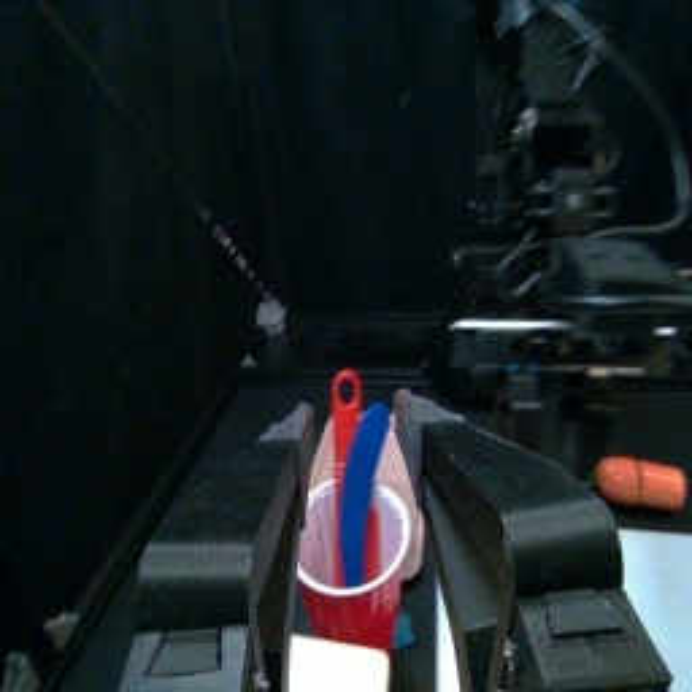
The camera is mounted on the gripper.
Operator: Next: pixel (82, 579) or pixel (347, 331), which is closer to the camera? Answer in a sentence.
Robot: That would be pixel (82, 579).
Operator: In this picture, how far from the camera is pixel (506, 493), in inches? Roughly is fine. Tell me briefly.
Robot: Around 3 inches.
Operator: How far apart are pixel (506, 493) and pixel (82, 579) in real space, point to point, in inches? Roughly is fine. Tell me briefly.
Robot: About 20 inches.
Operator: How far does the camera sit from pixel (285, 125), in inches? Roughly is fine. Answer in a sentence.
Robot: It's roughly 29 inches from the lens.
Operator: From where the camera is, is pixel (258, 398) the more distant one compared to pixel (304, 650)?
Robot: yes
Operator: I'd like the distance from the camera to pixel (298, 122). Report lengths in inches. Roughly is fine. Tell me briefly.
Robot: 29 inches.
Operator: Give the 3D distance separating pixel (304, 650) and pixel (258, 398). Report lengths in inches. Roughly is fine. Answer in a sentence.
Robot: The distance is about 17 inches.
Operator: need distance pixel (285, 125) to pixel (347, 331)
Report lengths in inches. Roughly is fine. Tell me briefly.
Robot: Somewhere around 11 inches.
